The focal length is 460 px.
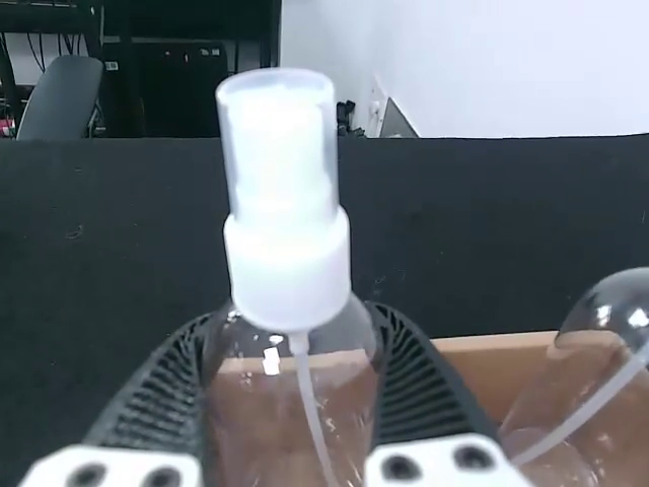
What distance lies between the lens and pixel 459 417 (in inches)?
3.42

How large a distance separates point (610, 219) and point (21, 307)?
0.324 metres

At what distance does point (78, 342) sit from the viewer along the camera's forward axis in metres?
0.197

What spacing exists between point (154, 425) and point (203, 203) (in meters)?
0.189

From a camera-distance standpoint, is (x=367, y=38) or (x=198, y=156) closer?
(x=198, y=156)

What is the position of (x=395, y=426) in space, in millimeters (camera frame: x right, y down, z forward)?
(14, 36, 87)

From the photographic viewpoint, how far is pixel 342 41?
149.2cm

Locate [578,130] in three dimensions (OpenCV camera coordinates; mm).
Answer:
(333, -138, 594)

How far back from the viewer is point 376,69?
127.1 cm

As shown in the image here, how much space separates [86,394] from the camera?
18.1 cm

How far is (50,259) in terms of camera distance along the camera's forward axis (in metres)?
0.227

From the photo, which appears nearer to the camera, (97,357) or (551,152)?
(97,357)

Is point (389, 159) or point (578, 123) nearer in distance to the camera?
point (389, 159)

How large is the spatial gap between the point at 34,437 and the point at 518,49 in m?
0.753

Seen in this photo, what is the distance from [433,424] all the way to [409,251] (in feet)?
0.557

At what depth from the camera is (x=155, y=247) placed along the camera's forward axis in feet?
0.780

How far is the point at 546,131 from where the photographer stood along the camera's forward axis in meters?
0.655
